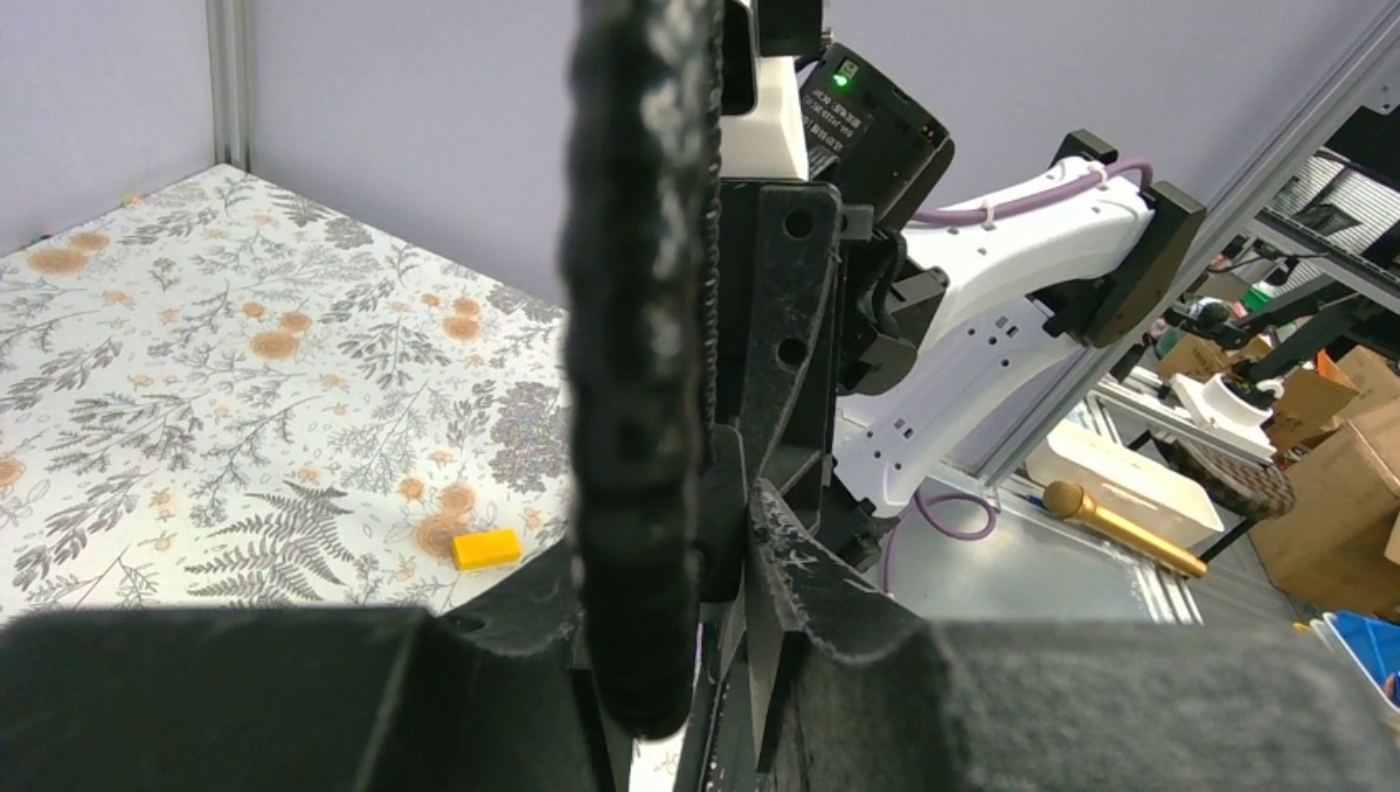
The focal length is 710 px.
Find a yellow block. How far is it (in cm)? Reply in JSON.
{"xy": [487, 548], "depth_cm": 57.3}
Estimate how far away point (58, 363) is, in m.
0.568
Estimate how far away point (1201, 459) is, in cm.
141.5
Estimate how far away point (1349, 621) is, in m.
2.322
